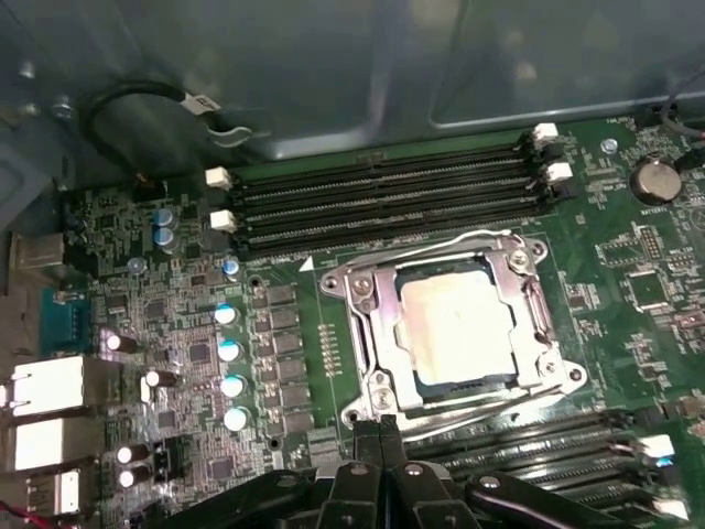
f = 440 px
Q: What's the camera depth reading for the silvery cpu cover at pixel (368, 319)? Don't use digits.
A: One hundred eighty-one millimetres.
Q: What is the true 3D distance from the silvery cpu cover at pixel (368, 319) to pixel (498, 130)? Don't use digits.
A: One hundred fifteen millimetres.
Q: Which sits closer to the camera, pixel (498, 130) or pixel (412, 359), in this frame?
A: Pixel (412, 359).
